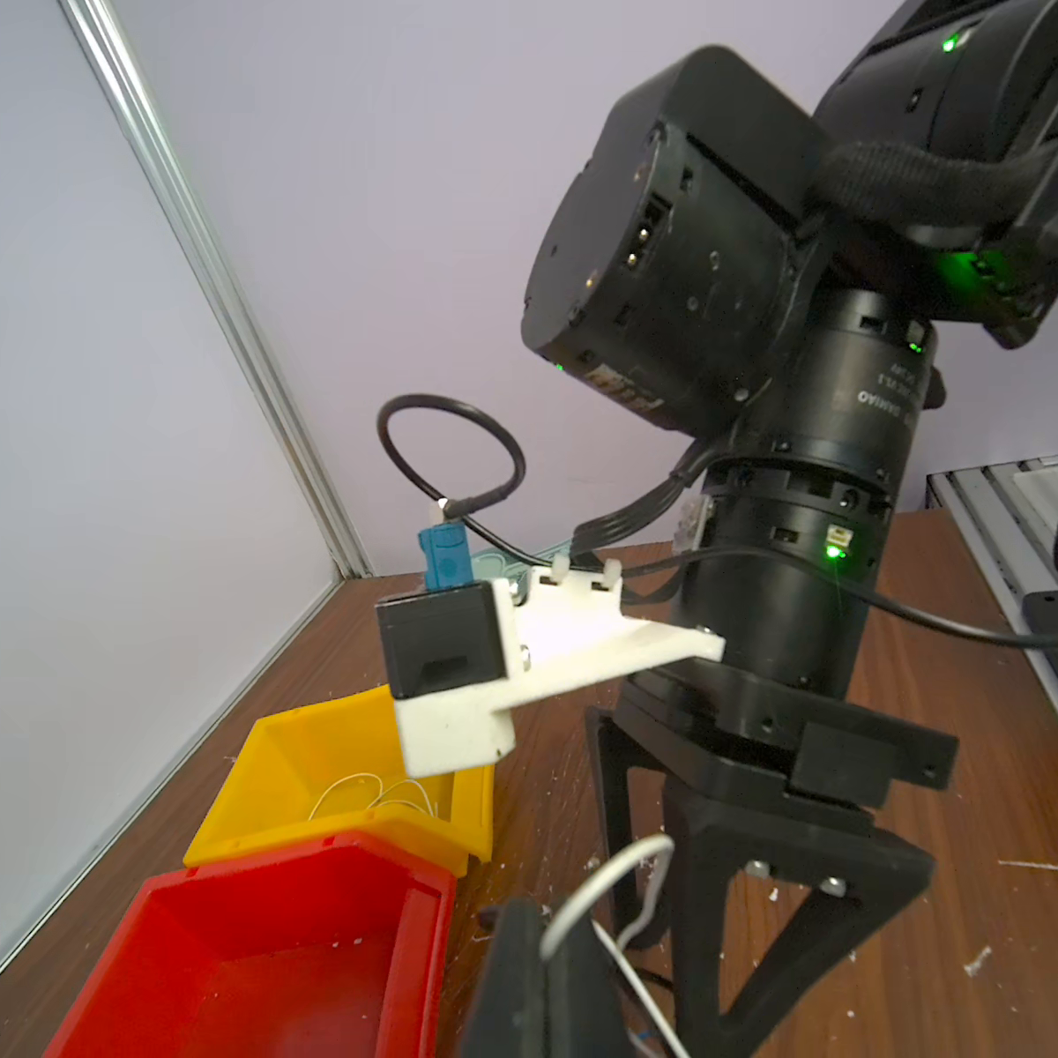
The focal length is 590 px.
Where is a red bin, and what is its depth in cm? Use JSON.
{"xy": [275, 953], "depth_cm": 37.9}
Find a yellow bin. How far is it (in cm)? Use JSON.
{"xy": [322, 743], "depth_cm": 46.3}
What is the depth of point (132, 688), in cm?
58.4
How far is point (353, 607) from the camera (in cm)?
72.8
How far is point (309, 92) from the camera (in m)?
0.56
